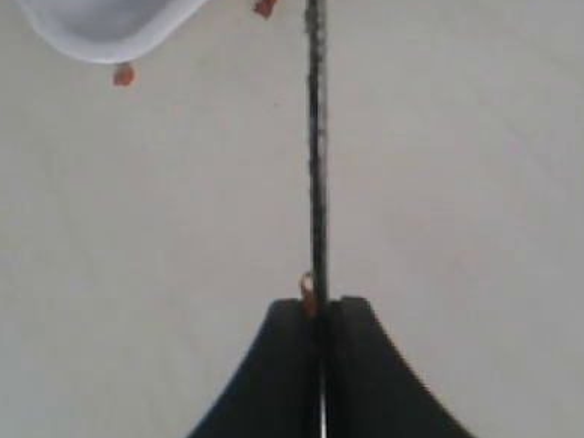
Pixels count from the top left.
Comparing how far the point at x=261, y=425 and the skewer at x=318, y=73 are from the camera, the farther is the skewer at x=318, y=73.
The z-distance from the camera to the point at x=328, y=143 is 0.204 m.
The depth of the point at x=14, y=223 is 0.250 m.
The point at x=407, y=429 is at a depth of 0.081 m.
As the crow flies, the point at x=261, y=425 to the skewer at x=318, y=73 is 0.135 m.
The point at x=352, y=274 sits 0.207 m from the camera.
Measured from the camera, the point at x=520, y=112 is 0.184 m away.
